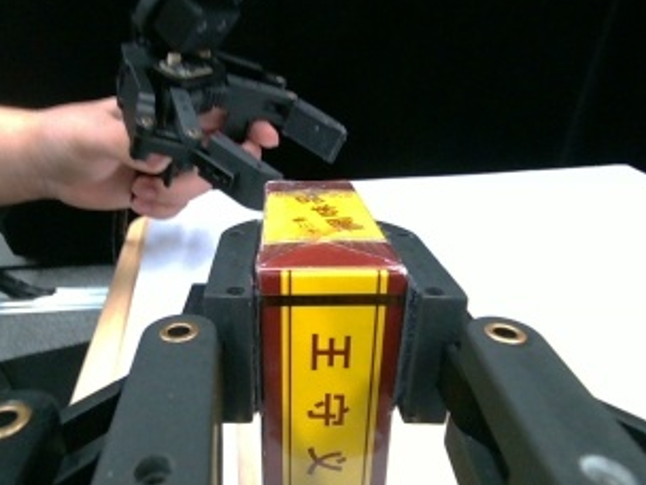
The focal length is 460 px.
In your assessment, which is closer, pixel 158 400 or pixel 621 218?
pixel 158 400

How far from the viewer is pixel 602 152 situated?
128.7cm

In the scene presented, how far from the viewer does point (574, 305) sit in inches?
12.32

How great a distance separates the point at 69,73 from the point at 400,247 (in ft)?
3.659

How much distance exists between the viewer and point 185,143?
22.8 cm

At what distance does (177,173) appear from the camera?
0.907 ft

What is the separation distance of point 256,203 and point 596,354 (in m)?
0.210

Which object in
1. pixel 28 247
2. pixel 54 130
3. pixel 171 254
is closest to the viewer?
pixel 54 130

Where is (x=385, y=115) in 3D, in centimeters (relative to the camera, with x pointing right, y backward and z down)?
(14.8, -114.0, -30.6)

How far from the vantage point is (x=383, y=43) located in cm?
104.5

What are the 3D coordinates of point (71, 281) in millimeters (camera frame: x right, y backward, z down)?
(-775, -1347, 121)

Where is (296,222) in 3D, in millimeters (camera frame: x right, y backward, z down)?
(-8, -128, -6)

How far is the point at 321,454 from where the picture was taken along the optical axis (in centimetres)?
11.1

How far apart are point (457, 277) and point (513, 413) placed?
0.269m

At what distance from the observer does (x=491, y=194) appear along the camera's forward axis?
0.447 meters

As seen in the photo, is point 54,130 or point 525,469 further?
point 54,130

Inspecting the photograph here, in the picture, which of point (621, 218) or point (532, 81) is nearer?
point (621, 218)

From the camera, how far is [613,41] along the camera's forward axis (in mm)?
1143

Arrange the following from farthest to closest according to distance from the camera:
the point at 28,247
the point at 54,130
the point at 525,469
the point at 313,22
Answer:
1. the point at 28,247
2. the point at 313,22
3. the point at 54,130
4. the point at 525,469

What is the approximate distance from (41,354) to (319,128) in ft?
0.991

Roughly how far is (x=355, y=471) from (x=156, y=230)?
0.312m

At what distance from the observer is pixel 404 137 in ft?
3.841

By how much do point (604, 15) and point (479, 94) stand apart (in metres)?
0.304
